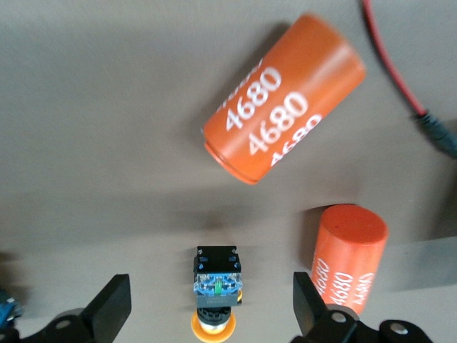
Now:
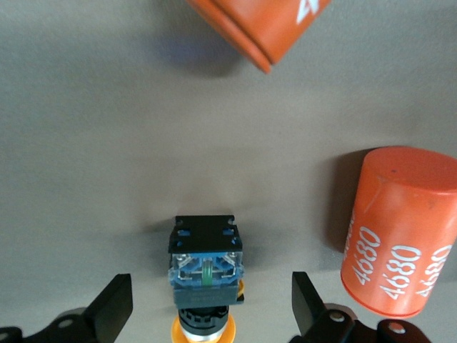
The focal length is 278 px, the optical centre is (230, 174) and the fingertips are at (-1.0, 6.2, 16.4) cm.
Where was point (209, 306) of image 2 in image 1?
[218, 307]
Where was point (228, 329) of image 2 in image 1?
[230, 321]
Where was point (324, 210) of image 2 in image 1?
[297, 243]
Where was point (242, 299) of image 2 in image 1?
[240, 302]
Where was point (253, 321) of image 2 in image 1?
[247, 317]
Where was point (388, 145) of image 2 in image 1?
[340, 203]
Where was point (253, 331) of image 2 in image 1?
[248, 324]
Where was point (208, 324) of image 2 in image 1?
[217, 318]
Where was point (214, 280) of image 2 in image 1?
[222, 290]
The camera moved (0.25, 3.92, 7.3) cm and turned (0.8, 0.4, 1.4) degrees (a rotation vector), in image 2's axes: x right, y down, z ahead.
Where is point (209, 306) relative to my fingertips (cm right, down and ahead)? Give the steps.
Match in image 1: (218, 307)
Lens distortion: small
Without the rotation = (218, 307) rotated by (-0.8, -0.4, -1.4) degrees = (219, 312)
Shift in x = 219 - 209 = 10 px
Pixels from centre = 219 - 230 = -11 px
Depth = (focal length * move right - pixels from centre * move ahead) / shift = (278 * 0.25 - (-11) * 7.3) / 10 = (69.5 - (-80.3)) / 10 = 149.8 / 10 = 15.0 cm
Right of the camera = (x - centre x) * depth / focal length = (209 - 230) * 15.0 / 278 = -1.1 cm
Down from the camera = (y - centre y) * depth / focal length = (306 - 174) * 15.0 / 278 = 7.1 cm
Offset = (right, down, depth) - fingertips = (-1.1, 7.1, 15.0) - (-1.0, 6.2, 16.4) = (-0.1, 0.9, -1.4) cm
Between the fingers? yes
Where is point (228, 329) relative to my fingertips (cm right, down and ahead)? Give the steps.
Match in image 1: (230, 321)
Lens distortion: small
Without the rotation = (230, 321) rotated by (-0.8, -0.4, -1.4) degrees = (232, 326)
Shift in x = 232 - 228 = 4 px, too small to triangulate
Estimated depth ~ 16.7 cm
Right of the camera = (x - centre x) * depth / focal length = (228 - 230) * 16.7 / 278 = -0.1 cm
Down from the camera = (y - centre y) * depth / focal length = (329 - 174) * 16.7 / 278 = 9.3 cm
Offset = (right, down, depth) - fingertips = (-0.1, 9.3, 16.7) - (-1.0, 6.2, 16.4) = (0.9, 3.1, 0.3) cm
Between the fingers? no
